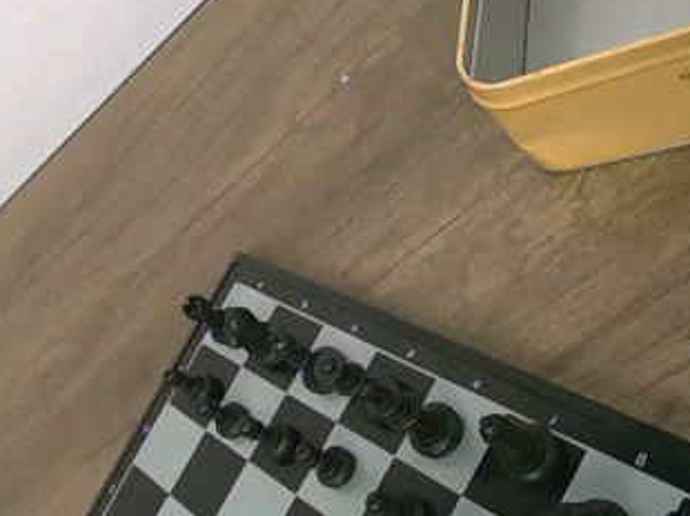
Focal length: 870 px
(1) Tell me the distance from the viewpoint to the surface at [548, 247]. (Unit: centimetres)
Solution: It's about 33 cm away.
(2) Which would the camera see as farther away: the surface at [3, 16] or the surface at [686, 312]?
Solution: I'd go with the surface at [3, 16].
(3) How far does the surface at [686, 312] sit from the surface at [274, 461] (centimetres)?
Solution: Straight line: 16 cm.
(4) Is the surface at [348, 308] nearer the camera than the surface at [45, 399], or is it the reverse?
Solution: The surface at [348, 308], it seems.
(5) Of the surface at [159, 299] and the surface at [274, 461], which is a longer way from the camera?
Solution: The surface at [159, 299] sits farther back.
